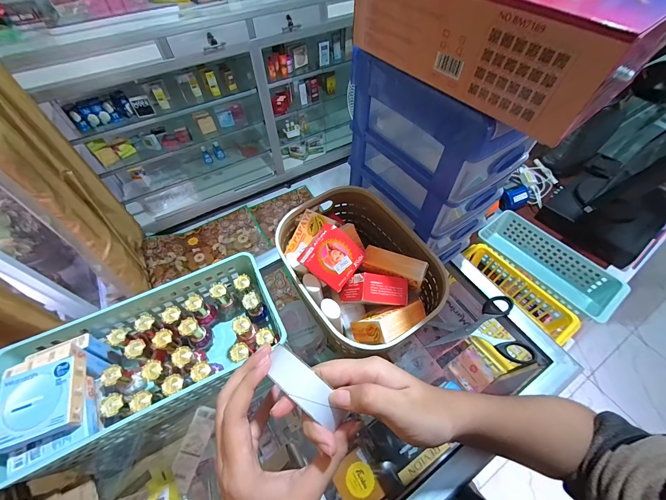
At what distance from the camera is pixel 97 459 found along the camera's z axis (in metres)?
0.49

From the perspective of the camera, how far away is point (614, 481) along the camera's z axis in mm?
240

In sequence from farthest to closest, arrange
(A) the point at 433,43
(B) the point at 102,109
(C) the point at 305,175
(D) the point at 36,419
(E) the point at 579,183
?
(C) the point at 305,175 > (B) the point at 102,109 > (E) the point at 579,183 > (D) the point at 36,419 > (A) the point at 433,43

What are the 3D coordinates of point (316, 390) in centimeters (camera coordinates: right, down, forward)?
(-1.3, 10.7, 21.7)

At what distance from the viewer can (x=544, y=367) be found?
0.39 m

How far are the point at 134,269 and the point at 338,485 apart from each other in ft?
4.43

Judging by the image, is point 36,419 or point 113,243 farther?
point 113,243

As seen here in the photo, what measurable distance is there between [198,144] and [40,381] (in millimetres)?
1459

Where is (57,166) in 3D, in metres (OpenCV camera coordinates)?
(-1.038, -0.314, 1.075)

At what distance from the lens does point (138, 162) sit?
4.774 ft

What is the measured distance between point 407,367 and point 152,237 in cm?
160.3

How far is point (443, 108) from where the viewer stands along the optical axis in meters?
0.25

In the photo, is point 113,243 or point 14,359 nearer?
point 14,359

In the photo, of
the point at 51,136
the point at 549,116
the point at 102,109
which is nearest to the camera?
the point at 549,116

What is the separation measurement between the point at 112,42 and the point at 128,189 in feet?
2.91

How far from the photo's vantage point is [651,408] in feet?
3.97

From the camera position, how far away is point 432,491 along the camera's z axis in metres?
0.31

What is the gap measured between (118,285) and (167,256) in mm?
296

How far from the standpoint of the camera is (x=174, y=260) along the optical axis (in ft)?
5.19

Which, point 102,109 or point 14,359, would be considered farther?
point 102,109

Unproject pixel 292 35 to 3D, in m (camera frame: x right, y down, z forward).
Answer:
(-0.191, -1.014, 1.347)

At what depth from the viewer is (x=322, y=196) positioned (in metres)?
0.41

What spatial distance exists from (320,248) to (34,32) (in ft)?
4.98
